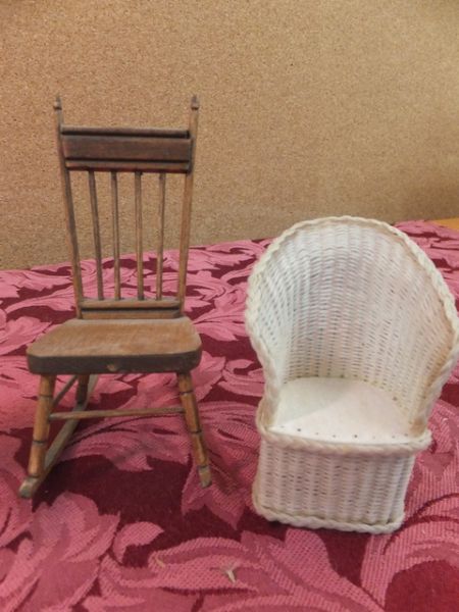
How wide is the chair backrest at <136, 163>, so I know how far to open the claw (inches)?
1.5 in
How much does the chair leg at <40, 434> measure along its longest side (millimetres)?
34 mm
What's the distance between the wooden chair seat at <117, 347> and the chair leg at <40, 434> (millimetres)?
33 mm
